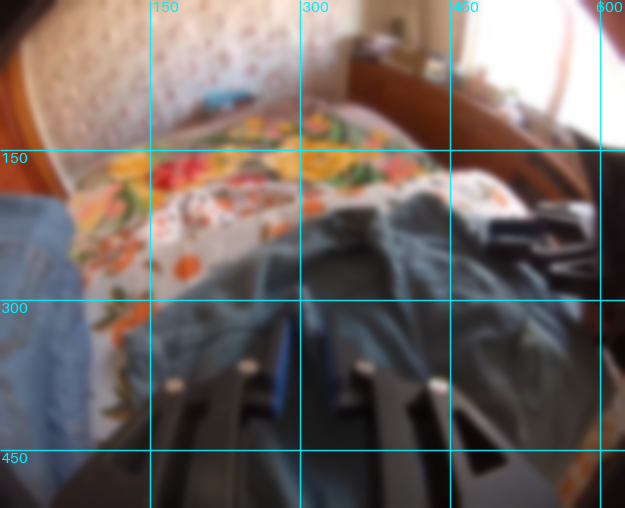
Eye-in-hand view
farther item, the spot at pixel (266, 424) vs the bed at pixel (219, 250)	The bed at pixel (219, 250)
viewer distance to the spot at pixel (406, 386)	0.070 m
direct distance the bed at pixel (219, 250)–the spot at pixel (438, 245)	0.161 m
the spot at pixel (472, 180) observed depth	0.244 m
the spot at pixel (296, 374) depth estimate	0.106 m
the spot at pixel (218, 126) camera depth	0.864 m
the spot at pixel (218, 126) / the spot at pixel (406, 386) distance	1.089 m
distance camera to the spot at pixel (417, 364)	0.114 m
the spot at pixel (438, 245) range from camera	0.161 m
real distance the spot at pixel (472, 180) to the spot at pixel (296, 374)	0.302 m
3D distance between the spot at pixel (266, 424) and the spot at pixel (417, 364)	0.084 m
